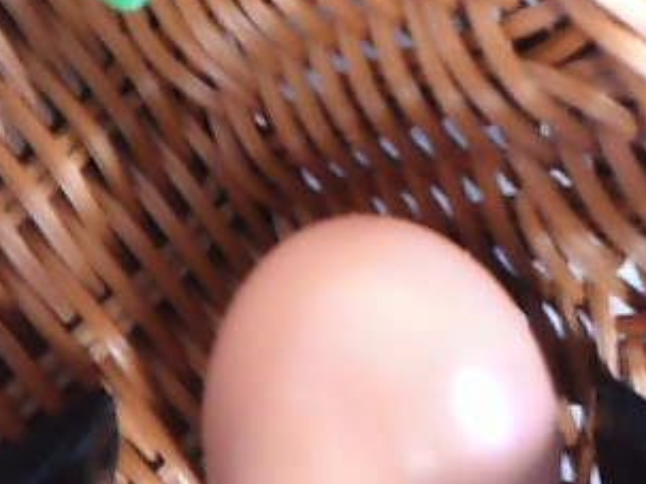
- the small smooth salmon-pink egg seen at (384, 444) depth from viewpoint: 10.9 cm
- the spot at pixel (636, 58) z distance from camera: 9.6 cm
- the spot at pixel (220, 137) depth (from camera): 13.4 cm
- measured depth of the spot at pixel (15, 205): 12.6 cm
